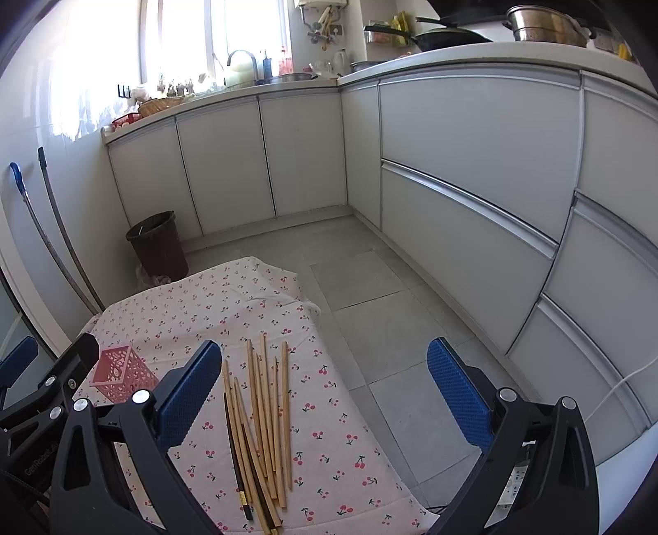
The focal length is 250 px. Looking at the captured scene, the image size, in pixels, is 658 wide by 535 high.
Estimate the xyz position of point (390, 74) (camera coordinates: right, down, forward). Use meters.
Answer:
(0.215, -0.654, 0.630)

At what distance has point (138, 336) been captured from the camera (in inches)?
16.56

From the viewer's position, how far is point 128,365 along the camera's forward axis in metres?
0.262

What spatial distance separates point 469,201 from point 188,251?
4.307ft

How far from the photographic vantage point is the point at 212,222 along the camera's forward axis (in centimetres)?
120.4

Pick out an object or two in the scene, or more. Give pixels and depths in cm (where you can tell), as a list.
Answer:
- holder (121, 373)
- chopsticks (259, 424): 29.0 cm

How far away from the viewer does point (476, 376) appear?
75mm

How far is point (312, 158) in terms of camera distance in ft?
3.871

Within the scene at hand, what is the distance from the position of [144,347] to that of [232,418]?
263mm

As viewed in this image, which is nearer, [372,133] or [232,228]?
[372,133]

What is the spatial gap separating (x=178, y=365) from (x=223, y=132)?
40.61 inches

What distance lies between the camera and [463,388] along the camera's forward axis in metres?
0.074

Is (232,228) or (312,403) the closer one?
(312,403)

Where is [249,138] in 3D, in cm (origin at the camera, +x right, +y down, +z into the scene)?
(-35.2, -62.4, 103.6)

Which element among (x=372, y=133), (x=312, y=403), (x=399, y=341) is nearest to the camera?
(x=312, y=403)

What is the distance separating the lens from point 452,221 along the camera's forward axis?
61.7cm

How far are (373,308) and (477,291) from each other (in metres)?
0.352

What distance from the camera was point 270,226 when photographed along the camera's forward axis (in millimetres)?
1330
